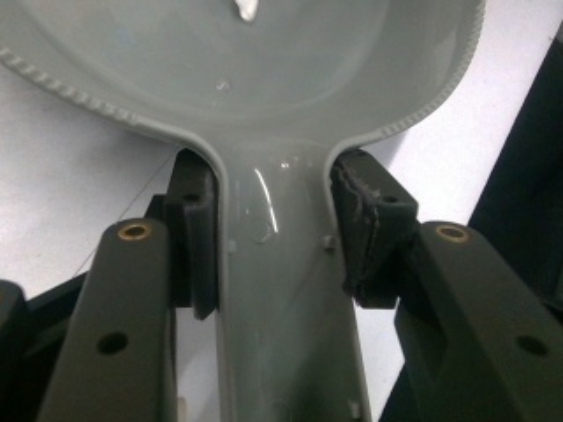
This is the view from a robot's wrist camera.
hey which is further back, the grey pan at (226, 62) or the surface at (227, 225)
=> The grey pan at (226, 62).
farther from camera: the surface at (180, 23) than the surface at (192, 225)?
=> Yes.
I'd like the distance from the camera to the surface at (482, 139). Use cm.
=> 17.3 cm.
Calculate the distance from the grey pan at (226, 62) to the surface at (58, 197). Use cm.
=> 6.6 cm.
Depth to the surface at (261, 180), please. Use cm.
=> 9.7 cm.
Looking at this photo, what's the depth of the surface at (58, 197), in cm?
=> 10.4 cm.
